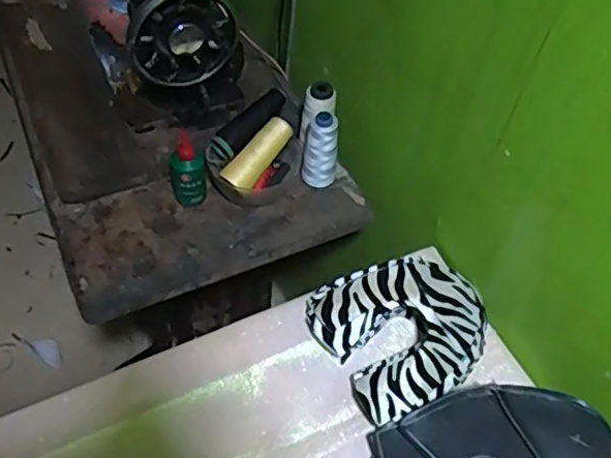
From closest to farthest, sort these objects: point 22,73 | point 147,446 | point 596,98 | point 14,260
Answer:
1. point 596,98
2. point 147,446
3. point 22,73
4. point 14,260

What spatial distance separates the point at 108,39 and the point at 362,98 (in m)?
0.435

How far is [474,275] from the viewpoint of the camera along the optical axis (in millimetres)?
738

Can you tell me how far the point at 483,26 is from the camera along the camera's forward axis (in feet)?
1.973

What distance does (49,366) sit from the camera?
1516 millimetres

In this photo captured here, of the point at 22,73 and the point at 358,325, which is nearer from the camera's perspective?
the point at 358,325

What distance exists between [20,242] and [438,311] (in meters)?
1.418

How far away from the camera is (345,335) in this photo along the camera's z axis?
2.196 feet

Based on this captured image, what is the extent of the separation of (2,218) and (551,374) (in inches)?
61.68

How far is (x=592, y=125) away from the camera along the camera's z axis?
0.503 m

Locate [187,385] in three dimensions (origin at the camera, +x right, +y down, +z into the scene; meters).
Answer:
(-0.126, 0.167, 0.669)

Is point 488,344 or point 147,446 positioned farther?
point 488,344

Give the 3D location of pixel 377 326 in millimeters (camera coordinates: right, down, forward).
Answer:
(82, 109, 703)

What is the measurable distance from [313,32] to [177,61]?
0.777 ft

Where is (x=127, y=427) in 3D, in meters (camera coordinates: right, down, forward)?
(-0.181, 0.202, 0.639)

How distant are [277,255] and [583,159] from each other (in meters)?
0.402

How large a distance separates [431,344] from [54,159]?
56.4cm

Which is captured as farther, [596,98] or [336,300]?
[336,300]

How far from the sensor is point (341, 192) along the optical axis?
2.881 feet

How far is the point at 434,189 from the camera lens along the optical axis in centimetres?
77.2

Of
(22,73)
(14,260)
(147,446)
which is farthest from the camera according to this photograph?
(14,260)

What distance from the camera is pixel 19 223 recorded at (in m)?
1.735

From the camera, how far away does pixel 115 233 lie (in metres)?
0.790
